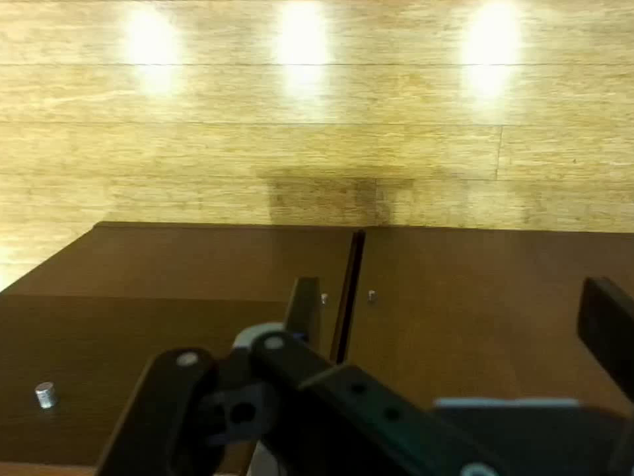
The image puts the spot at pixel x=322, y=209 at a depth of 128.5 centimetres.
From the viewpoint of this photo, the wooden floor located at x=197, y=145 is 125.5 centimetres away.
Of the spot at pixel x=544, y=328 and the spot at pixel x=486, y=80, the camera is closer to the spot at pixel x=544, y=328.
